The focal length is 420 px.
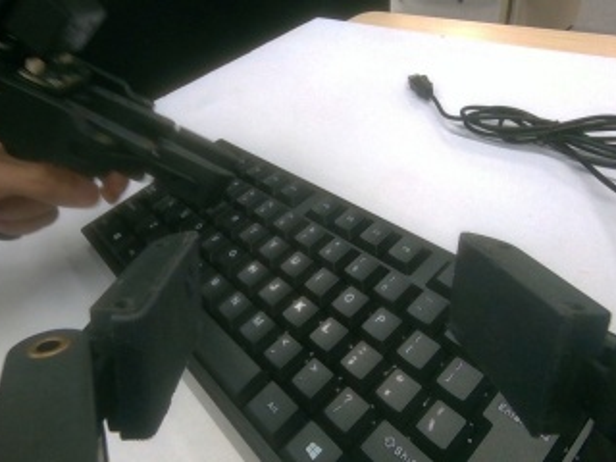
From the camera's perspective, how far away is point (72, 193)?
22.1 centimetres

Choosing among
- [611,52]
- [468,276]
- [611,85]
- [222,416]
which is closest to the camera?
[468,276]

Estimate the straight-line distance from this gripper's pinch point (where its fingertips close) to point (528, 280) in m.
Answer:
0.05

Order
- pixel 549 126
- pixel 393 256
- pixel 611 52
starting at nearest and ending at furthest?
pixel 393 256 < pixel 549 126 < pixel 611 52

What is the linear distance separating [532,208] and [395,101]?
0.543ft

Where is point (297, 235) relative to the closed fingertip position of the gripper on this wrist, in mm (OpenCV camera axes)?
(-9, -4, 120)

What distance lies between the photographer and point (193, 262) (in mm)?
93

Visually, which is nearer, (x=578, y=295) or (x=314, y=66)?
(x=578, y=295)

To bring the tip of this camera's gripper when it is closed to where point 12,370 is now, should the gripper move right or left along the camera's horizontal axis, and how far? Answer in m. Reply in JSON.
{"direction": "left", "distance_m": 0.047}

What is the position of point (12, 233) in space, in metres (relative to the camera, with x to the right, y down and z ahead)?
(-0.180, 0.002, 0.245)

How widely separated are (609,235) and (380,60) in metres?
0.29

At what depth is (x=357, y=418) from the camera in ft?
0.52

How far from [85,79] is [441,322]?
0.22 metres

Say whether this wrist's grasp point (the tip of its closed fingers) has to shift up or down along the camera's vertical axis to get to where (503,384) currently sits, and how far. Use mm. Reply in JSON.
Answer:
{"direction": "down", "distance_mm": 24}

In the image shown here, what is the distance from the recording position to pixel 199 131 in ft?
1.28

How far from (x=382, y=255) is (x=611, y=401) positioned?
15.2 cm

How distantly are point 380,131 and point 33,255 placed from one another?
28.0 cm

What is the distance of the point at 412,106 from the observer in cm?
35.8

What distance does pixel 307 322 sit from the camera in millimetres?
192

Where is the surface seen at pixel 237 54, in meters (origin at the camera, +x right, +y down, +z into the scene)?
(-0.096, -0.239, 0.562)

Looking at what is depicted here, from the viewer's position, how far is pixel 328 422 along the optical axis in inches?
6.29

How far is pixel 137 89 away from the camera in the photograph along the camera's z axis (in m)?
0.49

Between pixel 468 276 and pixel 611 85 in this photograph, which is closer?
pixel 468 276

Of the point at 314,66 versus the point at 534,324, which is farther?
the point at 314,66

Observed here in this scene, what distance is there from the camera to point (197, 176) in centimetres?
21.9

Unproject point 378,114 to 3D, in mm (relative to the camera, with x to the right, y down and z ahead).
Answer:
(59, -99, 358)

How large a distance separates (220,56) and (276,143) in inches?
10.77
